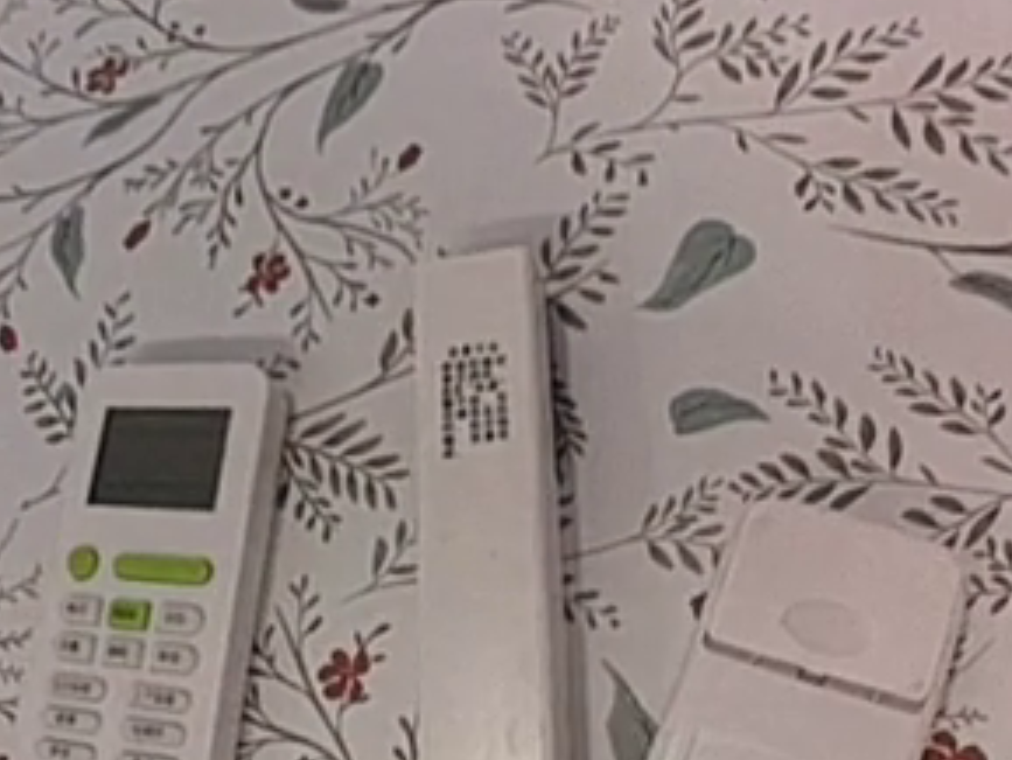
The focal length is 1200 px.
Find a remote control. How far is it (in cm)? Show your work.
Pixel: (491, 632)
Opposite edges: (418, 584), (558, 582)
Span in pixels = √((558 − 418)² + (584 − 582)²) = 140 px
Physical span ≈ 3.0 cm
Depth = focal length × physical span / span in pixels = 1200 × 3.0 / 140 = 25.7 cm
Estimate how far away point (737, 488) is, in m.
0.262
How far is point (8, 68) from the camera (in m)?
0.403
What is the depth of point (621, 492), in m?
0.271
